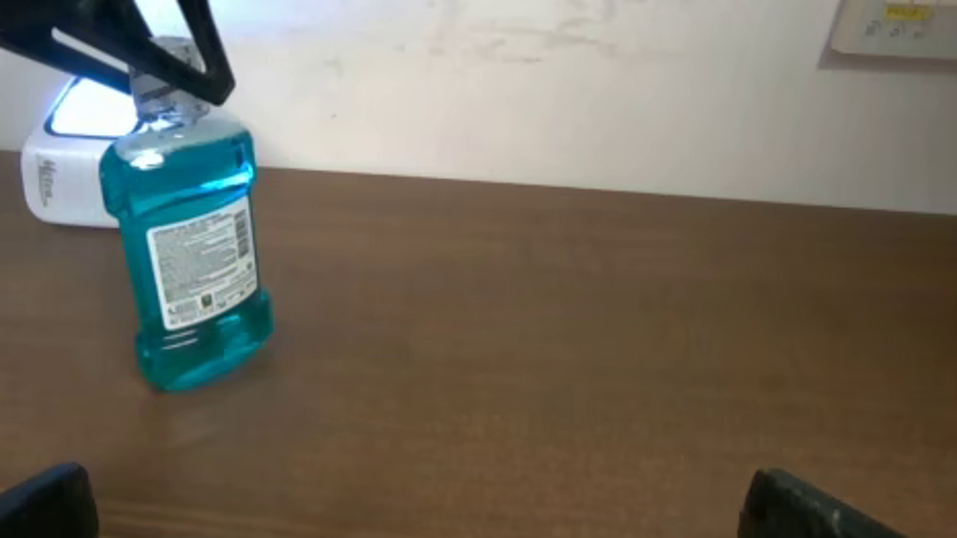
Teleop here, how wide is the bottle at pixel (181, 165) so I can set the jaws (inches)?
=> 2.4 in
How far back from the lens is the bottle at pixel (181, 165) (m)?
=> 0.303 m
